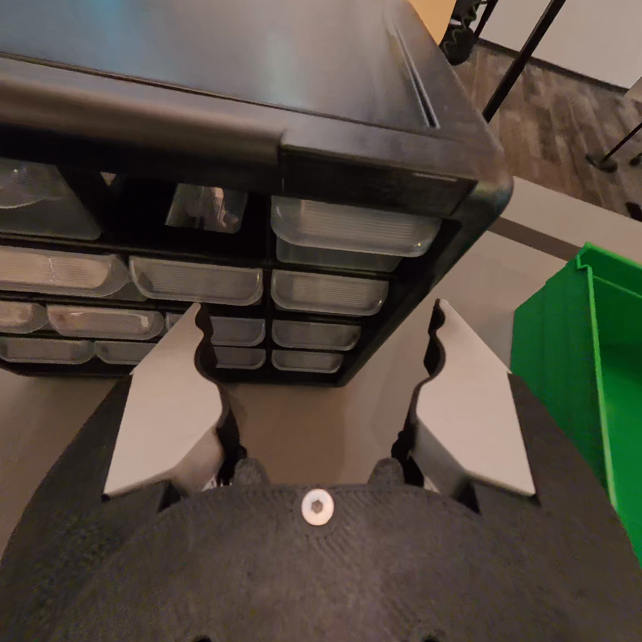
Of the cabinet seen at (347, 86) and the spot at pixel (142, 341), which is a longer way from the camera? the spot at pixel (142, 341)
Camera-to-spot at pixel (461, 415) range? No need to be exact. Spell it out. three inches
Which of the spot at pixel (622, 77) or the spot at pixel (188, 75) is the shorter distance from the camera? the spot at pixel (188, 75)
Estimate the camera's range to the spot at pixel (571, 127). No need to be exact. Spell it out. ninety-six inches
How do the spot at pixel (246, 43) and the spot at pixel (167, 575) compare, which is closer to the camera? the spot at pixel (167, 575)
